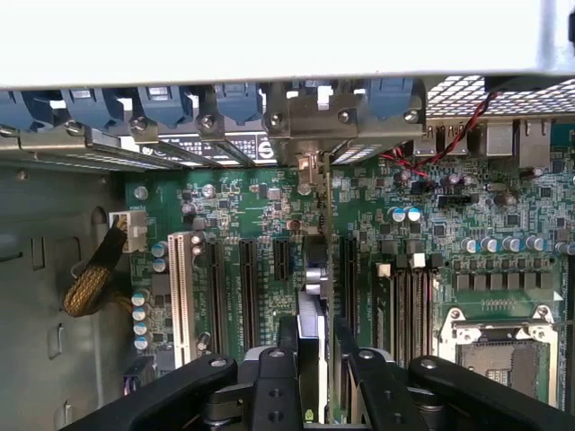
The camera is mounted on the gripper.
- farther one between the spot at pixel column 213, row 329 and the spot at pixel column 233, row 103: spot at pixel column 213, row 329
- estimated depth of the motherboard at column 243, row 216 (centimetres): 21.8
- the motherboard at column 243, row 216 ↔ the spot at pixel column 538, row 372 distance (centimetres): 21.2
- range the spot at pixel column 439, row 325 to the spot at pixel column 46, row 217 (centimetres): 22.5
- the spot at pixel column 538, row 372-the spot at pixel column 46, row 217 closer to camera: spot at pixel column 46, row 217
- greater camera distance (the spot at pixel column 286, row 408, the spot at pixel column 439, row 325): spot at pixel column 439, row 325
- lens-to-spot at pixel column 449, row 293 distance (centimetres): 22.0
